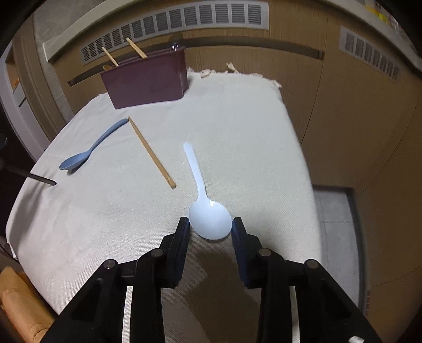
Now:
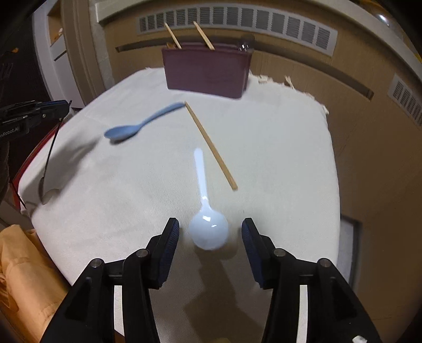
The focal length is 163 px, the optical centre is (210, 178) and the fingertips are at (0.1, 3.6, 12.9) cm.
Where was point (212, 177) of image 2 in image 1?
[151, 181]
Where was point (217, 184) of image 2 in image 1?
[157, 186]
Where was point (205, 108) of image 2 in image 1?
[148, 118]
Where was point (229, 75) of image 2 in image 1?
[166, 78]
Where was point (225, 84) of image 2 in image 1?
[166, 89]
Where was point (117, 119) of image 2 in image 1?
[73, 150]
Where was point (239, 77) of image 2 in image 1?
[175, 77]
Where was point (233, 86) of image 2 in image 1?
[173, 88]
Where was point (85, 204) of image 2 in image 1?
[52, 233]
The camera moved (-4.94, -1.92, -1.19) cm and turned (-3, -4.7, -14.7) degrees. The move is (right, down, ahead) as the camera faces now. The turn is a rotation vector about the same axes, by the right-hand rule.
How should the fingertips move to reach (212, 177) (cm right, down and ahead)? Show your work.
In image 1: (151, 181)
Lens distortion: small
Without the rotation = (151, 181) rotated by (3, 4.7, 14.7) degrees = (168, 160)
Disparity in x = 168 - 212 = -44 px
Pixels from centre = 168 - 210 = -42 px
Depth = (focal length × move right - pixels from centre × move ahead) / disparity = (163 × (-4.94) - (-42) × (-1.19)) / (-44) = (-805.22 - 49.98) / (-44) = -855.2 / (-44) = 19.4 cm
Right of the camera = (x - centre x) × depth / focal length = (212 - 210) × 19.4 / 163 = 0.2 cm
Down from the camera = (y - centre y) × depth / focal length = (177 - 178) × 19.4 / 163 = -0.1 cm
From the fingertips = (right, down, depth) - fingertips = (0.2, -0.1, 19.4) - (0.1, 3.6, 12.9) = (0.1, -3.7, 6.5) cm
Would the fingertips close on that exact spot? no
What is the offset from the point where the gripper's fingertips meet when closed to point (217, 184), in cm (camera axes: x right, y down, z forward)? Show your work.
In image 1: (157, 186)
Lens distortion: small
Without the rotation = (157, 186) rotated by (3, 4.7, 14.7) degrees = (172, 166)
Disparity in x = 172 - 217 = -45 px
Pixels from centre = 172 - 210 = -38 px
Depth = (focal length × move right - pixels from centre × move ahead) / disparity = (163 × (-4.94) - (-38) × (-1.19)) / (-45) = (-805.22 - 45.22) / (-45) = -850.44 / (-45) = 18.9 cm
Right of the camera = (x - centre x) × depth / focal length = (217 - 210) × 18.9 / 163 = 0.8 cm
Down from the camera = (y - centre y) × depth / focal length = (184 - 178) × 18.9 / 163 = 0.7 cm
From the fingertips = (right, down, depth) - fingertips = (0.8, 0.7, 18.9) - (0.1, 3.6, 12.9) = (0.7, -2.9, 6.0) cm
Would the fingertips close on that exact spot? no
